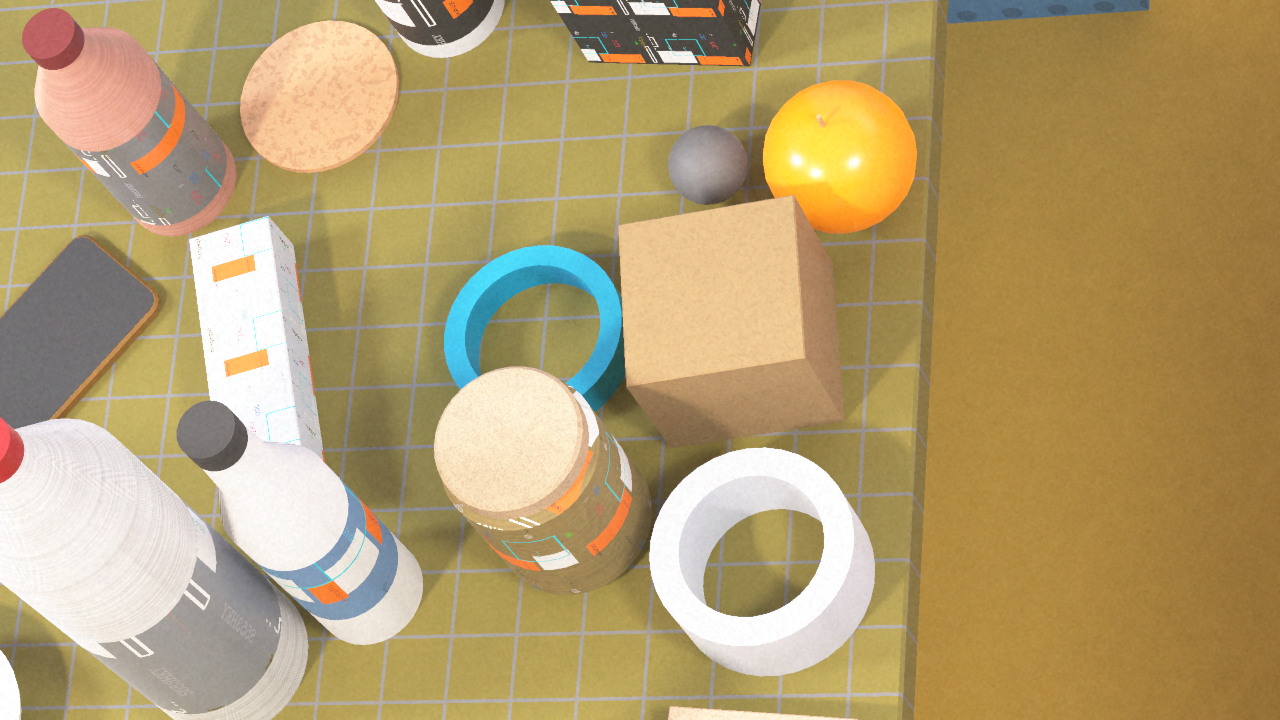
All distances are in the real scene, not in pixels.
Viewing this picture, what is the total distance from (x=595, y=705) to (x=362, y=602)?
0.431 feet

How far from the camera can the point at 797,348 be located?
6.213ft

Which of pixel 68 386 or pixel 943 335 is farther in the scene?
pixel 943 335

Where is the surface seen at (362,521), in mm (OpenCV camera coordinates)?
(-141, 82, 1915)

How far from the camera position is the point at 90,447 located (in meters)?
1.79

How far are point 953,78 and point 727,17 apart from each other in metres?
0.74

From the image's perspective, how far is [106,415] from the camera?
6.871ft

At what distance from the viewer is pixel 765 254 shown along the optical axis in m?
1.92

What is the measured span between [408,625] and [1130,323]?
803 millimetres

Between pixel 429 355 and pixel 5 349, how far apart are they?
0.25 m

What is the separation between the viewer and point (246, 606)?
6.308 feet

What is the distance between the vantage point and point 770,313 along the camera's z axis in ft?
6.25

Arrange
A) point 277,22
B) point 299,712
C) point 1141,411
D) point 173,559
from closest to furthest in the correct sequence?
1. point 173,559
2. point 299,712
3. point 277,22
4. point 1141,411

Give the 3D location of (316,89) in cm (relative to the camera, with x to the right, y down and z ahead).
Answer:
(-18.3, -15.3, 213.5)

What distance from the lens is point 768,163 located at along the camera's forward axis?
1.97 meters

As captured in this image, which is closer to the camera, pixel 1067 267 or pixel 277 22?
pixel 277 22

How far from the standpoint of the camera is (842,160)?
6.390 feet
